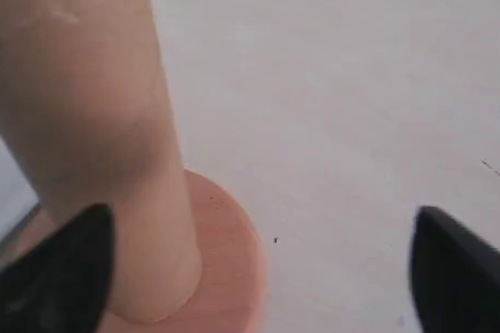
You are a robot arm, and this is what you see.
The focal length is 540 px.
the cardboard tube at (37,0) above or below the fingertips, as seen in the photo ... above
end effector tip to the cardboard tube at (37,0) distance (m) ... 0.07
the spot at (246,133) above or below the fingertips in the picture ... above
